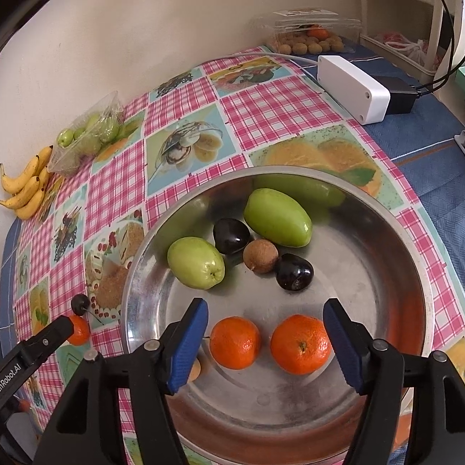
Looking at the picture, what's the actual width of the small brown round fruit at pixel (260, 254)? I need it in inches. Something like 1.0 inches.
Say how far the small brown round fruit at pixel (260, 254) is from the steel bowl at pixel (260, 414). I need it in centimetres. About 12.6 centimetres.
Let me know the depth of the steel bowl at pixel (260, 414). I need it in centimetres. Looks like 13.3 centimetres.
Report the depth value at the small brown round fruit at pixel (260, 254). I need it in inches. I'd say 6.0 inches.
